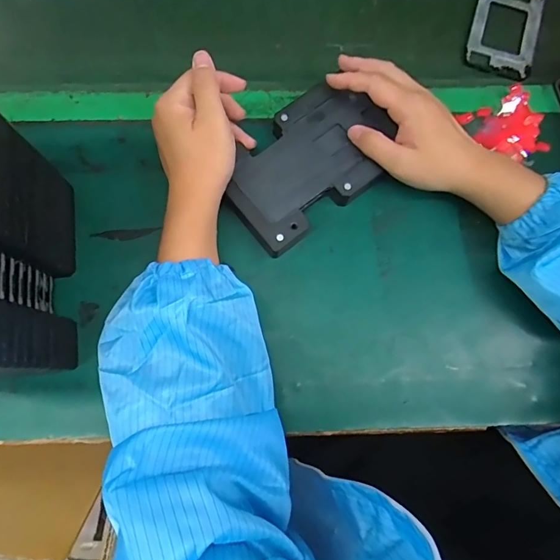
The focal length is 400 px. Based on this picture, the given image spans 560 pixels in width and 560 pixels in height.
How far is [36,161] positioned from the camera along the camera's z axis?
0.307m

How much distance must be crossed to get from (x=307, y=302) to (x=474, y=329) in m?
0.156

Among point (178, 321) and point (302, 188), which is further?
point (302, 188)

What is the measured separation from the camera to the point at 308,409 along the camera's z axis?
0.355m

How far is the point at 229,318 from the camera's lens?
304 millimetres

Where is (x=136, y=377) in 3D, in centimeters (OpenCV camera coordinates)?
(-10.4, 7.0, 28.5)

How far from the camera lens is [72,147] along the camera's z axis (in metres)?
0.392

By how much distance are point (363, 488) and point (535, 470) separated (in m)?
0.144

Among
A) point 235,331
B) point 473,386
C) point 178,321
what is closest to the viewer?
point 178,321

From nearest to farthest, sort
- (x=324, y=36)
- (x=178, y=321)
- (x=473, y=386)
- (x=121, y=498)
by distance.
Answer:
1. (x=121, y=498)
2. (x=178, y=321)
3. (x=473, y=386)
4. (x=324, y=36)

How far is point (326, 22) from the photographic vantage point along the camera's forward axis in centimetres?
45.6

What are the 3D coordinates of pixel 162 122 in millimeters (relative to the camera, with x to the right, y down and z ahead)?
(-98, -131, 322)

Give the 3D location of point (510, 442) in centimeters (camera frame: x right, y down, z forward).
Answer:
(20.0, 14.2, 36.7)

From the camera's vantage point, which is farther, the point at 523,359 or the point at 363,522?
the point at 523,359

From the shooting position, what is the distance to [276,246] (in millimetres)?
361

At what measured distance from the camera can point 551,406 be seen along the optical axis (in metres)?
0.367

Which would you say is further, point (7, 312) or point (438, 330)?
point (438, 330)

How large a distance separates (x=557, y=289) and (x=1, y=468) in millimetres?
553

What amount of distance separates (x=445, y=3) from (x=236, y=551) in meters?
0.572

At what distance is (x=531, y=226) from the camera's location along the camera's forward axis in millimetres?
348

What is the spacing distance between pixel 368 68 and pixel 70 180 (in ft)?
1.014

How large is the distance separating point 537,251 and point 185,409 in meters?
0.328

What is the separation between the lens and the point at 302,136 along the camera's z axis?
0.392 metres
